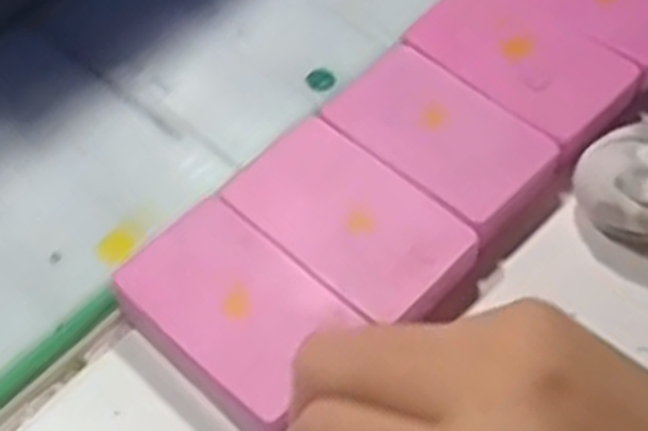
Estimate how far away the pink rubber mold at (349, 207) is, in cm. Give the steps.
Opposite edges: (267, 149), (445, 295)
True size ≈ 7.2 cm
Size in the image = √((445 - 267)² + (295 - 149)²) = 230 px
Focal length ≈ 1050 px
Distance = focal length × true size / size in the image = 1050 × 7.2 / 230 = 32.9 cm
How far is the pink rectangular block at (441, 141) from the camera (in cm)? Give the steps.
Opposite edges: (362, 74), (531, 199)
True size ≈ 7.0 cm
Size in the image = √((531 - 362)² + (199 - 74)²) = 210 px
Distance = focal length × true size / size in the image = 1050 × 7.0 / 210 = 35.0 cm
